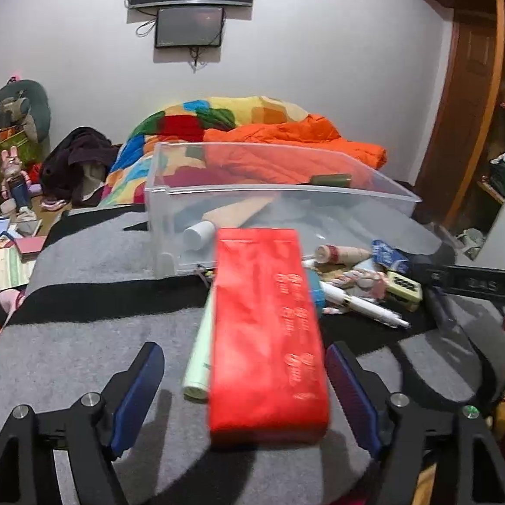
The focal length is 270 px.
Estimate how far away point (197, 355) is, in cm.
13.8
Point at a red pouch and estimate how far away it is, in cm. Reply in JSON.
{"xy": [268, 385], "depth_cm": 11.1}
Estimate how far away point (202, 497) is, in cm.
8.9
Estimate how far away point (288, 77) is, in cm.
141.3
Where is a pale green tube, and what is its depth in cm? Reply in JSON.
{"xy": [196, 381], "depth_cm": 12.6}
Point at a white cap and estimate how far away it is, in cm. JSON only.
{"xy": [198, 234], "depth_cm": 19.4}
